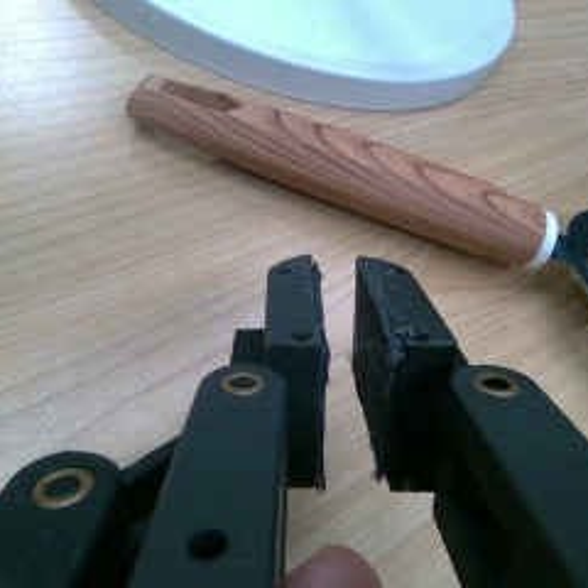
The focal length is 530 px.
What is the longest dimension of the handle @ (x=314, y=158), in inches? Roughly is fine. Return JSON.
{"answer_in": 5}
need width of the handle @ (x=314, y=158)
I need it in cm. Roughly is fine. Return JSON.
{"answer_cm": 2}
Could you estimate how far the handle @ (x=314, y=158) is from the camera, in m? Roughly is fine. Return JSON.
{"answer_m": 0.14}
